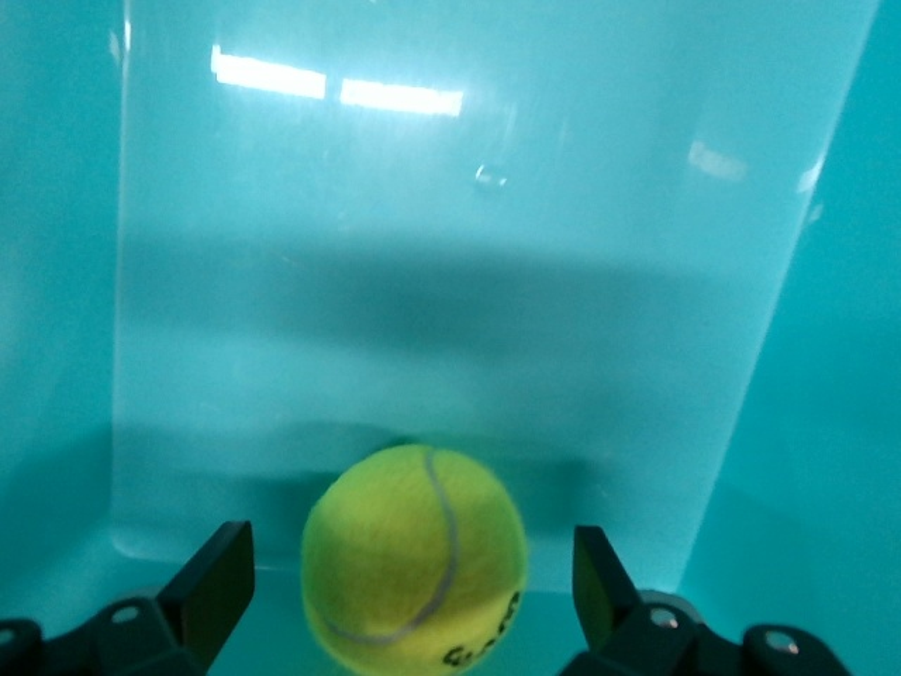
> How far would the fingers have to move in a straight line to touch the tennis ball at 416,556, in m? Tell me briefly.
The gap from the gripper tips to the tennis ball at 416,556 is around 0.012m.
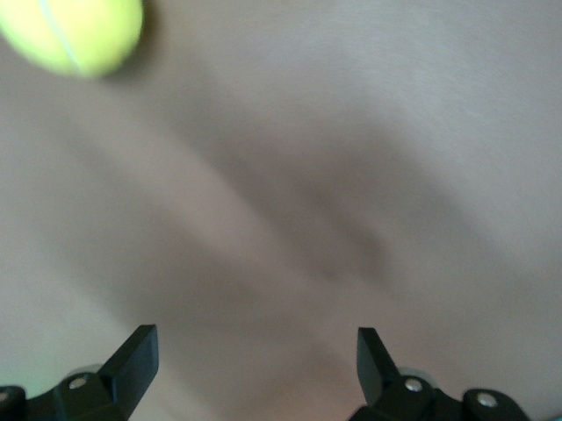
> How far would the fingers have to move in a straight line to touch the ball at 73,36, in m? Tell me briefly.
The gap from the gripper tips to the ball at 73,36 is around 0.172m.
